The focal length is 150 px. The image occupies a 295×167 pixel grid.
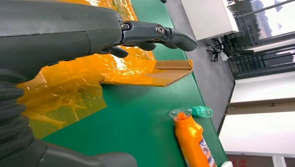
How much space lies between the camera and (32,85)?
0.631ft

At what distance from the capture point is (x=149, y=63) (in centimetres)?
35.9

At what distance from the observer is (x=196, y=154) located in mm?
470

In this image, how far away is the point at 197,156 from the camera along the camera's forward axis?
1.550 ft
